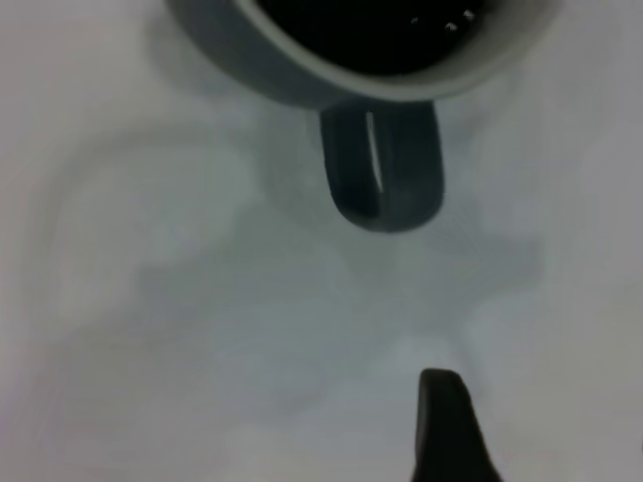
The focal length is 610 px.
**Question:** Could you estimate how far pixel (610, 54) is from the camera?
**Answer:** roughly 24.8 centimetres

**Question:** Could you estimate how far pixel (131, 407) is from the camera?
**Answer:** roughly 23.9 centimetres

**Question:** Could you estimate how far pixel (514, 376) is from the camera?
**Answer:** roughly 28.6 centimetres

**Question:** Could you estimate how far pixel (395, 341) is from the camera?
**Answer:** roughly 26.3 centimetres

